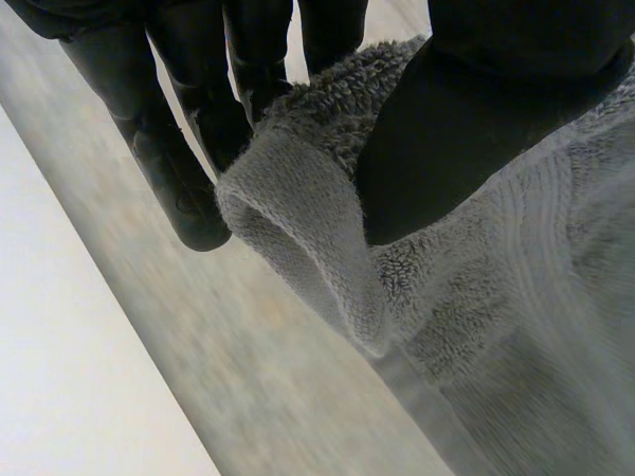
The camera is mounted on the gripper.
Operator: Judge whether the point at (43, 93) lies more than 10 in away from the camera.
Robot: Yep.
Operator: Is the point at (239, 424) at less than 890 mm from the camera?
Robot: Yep.
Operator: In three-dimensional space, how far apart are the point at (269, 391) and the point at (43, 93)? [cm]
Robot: approx 58.9 cm
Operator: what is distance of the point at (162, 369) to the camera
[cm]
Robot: 57.6 cm or so.
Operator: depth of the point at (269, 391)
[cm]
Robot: Depth: 55.1 cm.
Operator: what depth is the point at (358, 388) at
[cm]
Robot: 53.8 cm from the camera.
